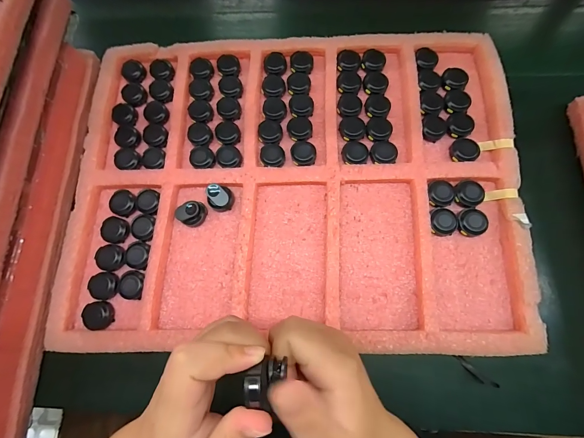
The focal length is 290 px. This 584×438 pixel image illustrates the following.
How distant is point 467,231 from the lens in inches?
12.18

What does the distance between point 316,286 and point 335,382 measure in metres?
0.148

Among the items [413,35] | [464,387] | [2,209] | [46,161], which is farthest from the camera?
[413,35]

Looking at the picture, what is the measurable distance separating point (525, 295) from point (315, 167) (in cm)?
24.9

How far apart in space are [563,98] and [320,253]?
348mm

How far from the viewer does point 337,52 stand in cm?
36.7

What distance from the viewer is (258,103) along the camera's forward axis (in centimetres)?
35.9

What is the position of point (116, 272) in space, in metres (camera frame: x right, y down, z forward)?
(-0.198, 0.060, 0.327)

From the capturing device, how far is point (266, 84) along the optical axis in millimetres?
363

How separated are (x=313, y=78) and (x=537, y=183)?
0.305m

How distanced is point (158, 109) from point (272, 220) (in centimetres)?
20.1

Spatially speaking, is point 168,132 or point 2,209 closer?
point 2,209

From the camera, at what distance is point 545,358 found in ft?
0.989

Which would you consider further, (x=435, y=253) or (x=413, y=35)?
(x=413, y=35)

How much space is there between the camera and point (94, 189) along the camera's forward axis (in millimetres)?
342

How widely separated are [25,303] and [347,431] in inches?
13.38

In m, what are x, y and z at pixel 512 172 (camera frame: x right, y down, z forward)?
(0.239, -0.050, 0.314)

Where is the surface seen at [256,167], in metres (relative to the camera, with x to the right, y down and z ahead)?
(-0.041, -0.059, 0.336)

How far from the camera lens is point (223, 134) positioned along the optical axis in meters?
0.349

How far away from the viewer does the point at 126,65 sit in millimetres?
378

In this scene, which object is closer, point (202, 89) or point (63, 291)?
point (63, 291)

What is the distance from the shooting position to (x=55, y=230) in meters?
0.336

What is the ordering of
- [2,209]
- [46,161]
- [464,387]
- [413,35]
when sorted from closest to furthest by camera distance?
[2,209] → [464,387] → [46,161] → [413,35]
